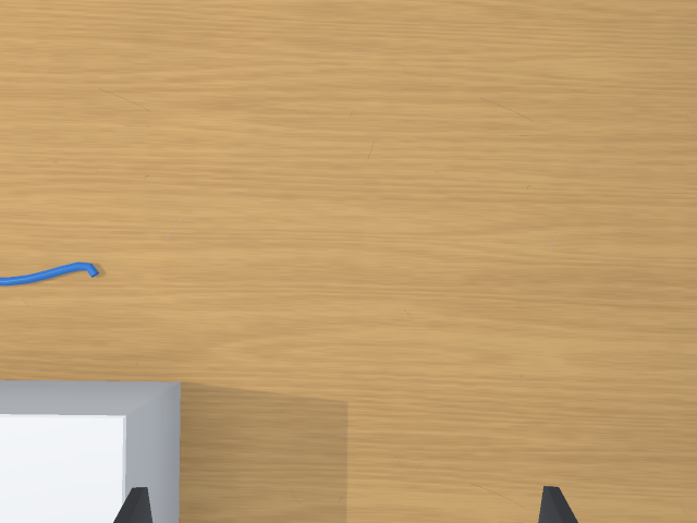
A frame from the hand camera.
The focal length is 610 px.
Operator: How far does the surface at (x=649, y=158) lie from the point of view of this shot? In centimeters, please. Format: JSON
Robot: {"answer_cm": 27.5}
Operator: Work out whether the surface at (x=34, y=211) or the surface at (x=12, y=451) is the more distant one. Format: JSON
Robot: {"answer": "surface at (x=34, y=211)"}
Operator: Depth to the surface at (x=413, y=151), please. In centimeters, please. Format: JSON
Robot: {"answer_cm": 27.7}
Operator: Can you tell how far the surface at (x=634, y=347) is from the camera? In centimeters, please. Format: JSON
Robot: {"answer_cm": 27.4}
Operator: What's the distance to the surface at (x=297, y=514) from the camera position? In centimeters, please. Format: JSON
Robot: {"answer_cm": 27.4}
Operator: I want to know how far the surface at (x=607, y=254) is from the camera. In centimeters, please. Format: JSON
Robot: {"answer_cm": 27.5}
